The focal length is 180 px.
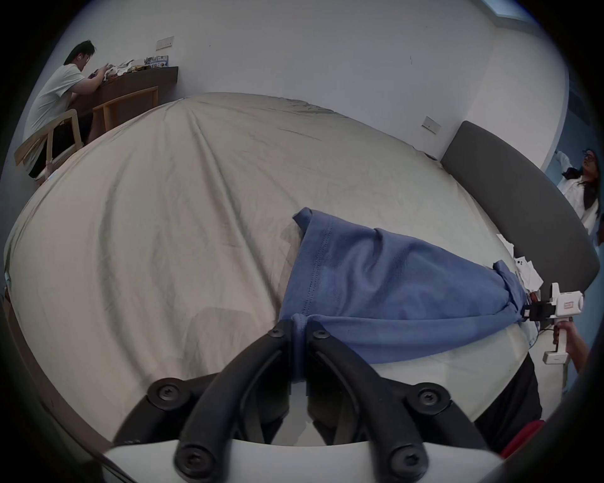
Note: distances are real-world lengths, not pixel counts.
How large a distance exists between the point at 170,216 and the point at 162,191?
0.185ft

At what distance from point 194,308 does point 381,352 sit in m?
0.150

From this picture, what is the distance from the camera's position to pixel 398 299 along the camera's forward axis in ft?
0.516

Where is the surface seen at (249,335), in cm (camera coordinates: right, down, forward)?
(-3.8, 6.7, 11.6)

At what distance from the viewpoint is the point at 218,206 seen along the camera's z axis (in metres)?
0.188

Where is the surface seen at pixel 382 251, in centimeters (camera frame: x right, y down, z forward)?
(8.4, 0.9, 17.7)

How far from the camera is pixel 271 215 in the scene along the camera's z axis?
200 millimetres

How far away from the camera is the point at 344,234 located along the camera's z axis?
178mm

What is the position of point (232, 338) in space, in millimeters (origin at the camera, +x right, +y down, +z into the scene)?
(-50, 69, 111)

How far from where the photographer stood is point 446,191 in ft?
1.859

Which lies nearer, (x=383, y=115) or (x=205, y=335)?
(x=205, y=335)

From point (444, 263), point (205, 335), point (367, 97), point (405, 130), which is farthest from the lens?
point (405, 130)

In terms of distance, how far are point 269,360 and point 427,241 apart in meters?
0.309

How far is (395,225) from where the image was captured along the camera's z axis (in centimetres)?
25.9

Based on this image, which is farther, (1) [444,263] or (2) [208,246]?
(1) [444,263]

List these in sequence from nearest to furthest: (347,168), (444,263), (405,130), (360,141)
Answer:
(444,263) → (347,168) → (360,141) → (405,130)

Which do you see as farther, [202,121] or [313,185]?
[202,121]

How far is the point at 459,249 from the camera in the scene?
285mm

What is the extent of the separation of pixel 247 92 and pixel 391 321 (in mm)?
1444

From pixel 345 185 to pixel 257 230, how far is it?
0.621 ft

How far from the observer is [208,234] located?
6.33 inches

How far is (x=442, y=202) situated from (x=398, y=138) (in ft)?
3.388

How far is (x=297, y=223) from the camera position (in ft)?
0.640
